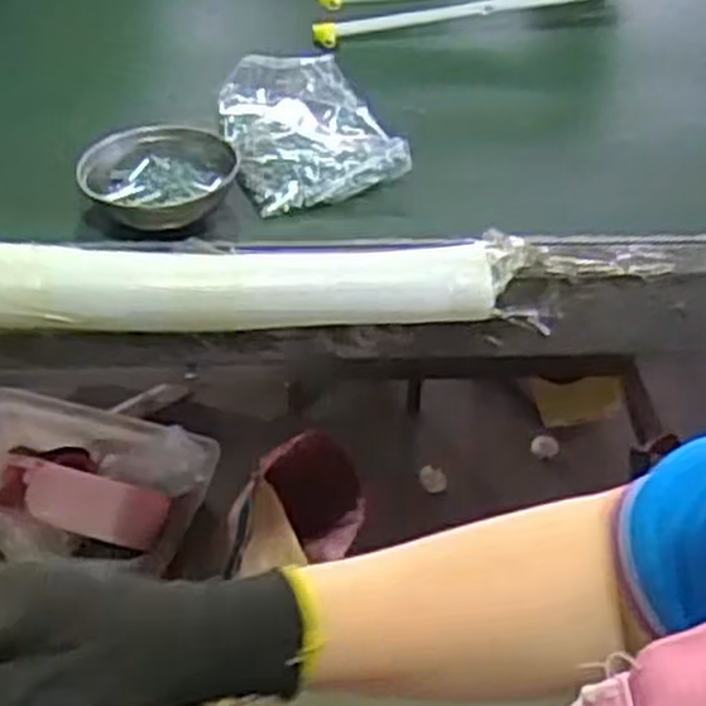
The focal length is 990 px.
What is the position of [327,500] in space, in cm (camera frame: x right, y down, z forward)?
(-4.0, 23.3, 154.9)

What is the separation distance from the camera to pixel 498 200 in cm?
117.5

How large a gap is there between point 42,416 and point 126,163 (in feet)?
3.303

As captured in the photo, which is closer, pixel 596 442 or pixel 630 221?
pixel 630 221

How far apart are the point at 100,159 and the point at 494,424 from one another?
48.32 inches

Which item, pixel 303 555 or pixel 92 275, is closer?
pixel 92 275

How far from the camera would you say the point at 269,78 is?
118.8 centimetres

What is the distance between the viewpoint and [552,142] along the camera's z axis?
1.203 m

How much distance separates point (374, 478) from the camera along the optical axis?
1932mm

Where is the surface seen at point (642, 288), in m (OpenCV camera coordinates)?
(0.280, -0.062, 0.960)

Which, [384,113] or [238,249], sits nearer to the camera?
[238,249]

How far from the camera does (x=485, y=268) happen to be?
0.938 metres

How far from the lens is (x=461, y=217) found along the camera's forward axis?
1162 millimetres

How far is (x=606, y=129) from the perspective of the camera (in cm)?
122.5

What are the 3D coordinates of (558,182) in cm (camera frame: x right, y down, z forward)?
(24.8, -20.5, 119.4)

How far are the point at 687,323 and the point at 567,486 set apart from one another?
111.0 cm

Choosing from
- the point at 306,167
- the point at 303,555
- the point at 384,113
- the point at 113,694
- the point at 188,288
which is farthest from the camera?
the point at 303,555

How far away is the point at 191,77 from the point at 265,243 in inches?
16.82

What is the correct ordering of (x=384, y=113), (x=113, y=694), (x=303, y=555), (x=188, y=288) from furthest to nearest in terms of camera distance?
(x=303, y=555) > (x=384, y=113) > (x=188, y=288) > (x=113, y=694)

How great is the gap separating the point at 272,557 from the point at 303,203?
0.554 metres

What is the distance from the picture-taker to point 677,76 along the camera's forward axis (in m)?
1.330

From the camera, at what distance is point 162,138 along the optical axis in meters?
1.030

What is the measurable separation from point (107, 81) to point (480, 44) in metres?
0.507
